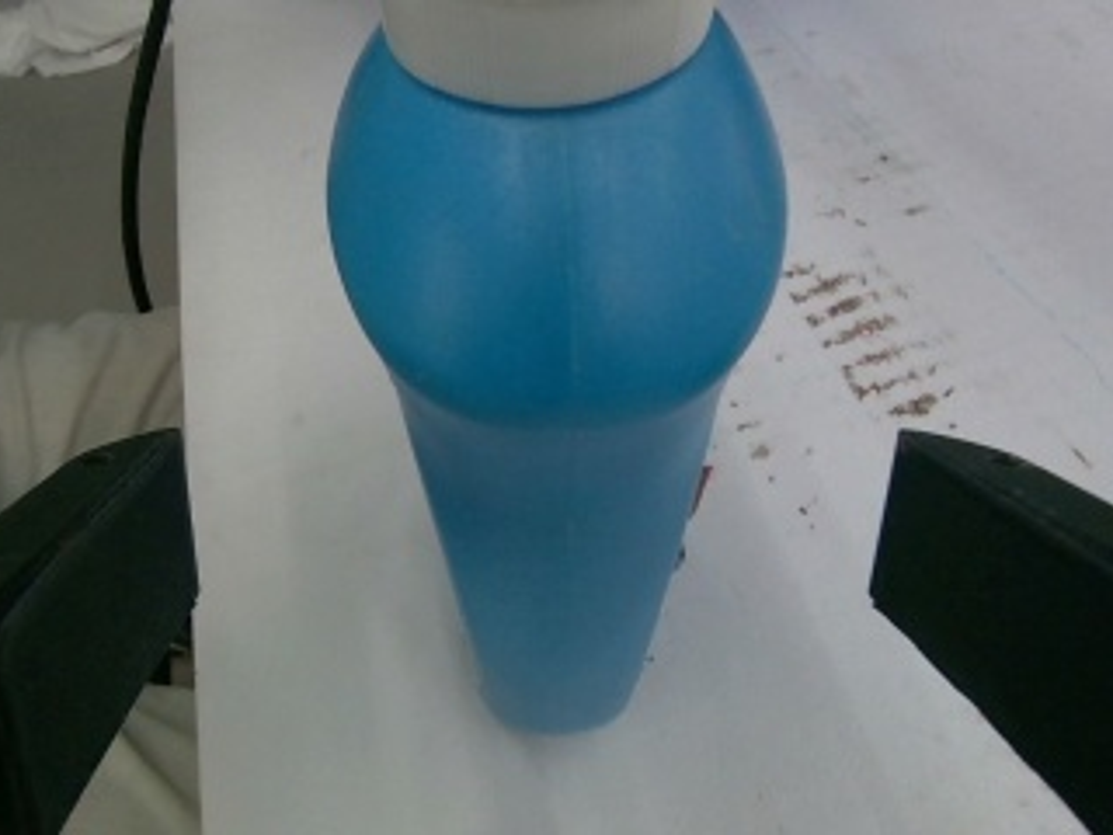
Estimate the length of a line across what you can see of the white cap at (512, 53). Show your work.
True span ≈ 2.6 cm
Edge pixels: (398, 53), (690, 53)
Span in the image = 690 − 398 = 292 px
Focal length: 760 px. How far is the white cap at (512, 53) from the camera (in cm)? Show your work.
Distance from the camera = focal length × true span ÷ span in the image = 760 × 2.6 ÷ 292 = 6.8 cm
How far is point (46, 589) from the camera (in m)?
0.07
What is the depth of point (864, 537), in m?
0.22
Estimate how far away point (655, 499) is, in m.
0.10
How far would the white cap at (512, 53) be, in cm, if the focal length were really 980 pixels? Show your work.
Distance from the camera = focal length × true span ÷ span in the image = 980 × 2.6 ÷ 292 = 8.7 cm
